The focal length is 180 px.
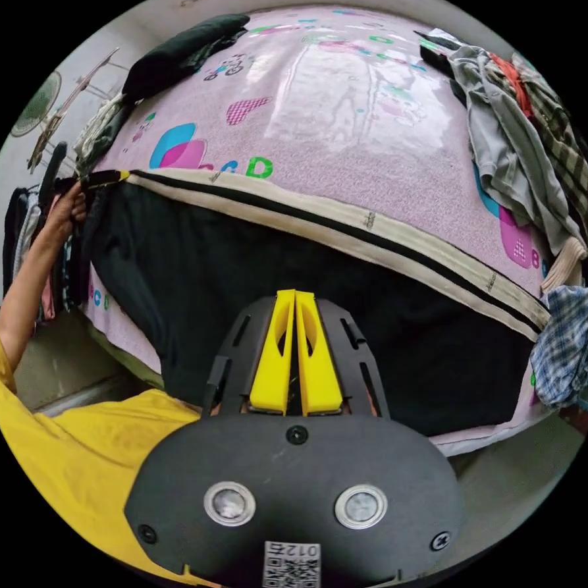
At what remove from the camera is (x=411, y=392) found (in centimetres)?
19.1

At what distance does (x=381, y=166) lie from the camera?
0.632 feet

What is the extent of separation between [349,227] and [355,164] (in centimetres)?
10.1

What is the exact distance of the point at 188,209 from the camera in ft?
0.726

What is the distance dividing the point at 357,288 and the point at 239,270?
0.136 meters

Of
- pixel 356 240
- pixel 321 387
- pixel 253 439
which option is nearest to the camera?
pixel 253 439

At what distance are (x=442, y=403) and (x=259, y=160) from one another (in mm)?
421

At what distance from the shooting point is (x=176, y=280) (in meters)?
0.227

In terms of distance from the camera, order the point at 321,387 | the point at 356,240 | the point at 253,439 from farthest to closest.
the point at 356,240, the point at 321,387, the point at 253,439

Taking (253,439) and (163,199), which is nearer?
(253,439)

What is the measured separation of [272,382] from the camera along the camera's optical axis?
0.065 m

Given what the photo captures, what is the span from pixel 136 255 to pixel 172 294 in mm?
123

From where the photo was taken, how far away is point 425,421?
0.594 feet

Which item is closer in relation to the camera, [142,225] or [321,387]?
[321,387]

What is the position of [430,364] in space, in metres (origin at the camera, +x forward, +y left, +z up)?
(0.185, -0.171, -0.089)

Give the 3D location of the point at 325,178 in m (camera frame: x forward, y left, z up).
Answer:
(0.205, -0.040, 0.146)

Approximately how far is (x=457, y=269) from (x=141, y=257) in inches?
18.30

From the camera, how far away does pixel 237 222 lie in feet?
0.679

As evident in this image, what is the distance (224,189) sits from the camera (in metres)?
0.197

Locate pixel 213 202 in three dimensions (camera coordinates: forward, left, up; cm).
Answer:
(20.3, 10.2, 11.5)

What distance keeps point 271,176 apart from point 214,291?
0.542ft

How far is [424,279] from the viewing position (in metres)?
0.175
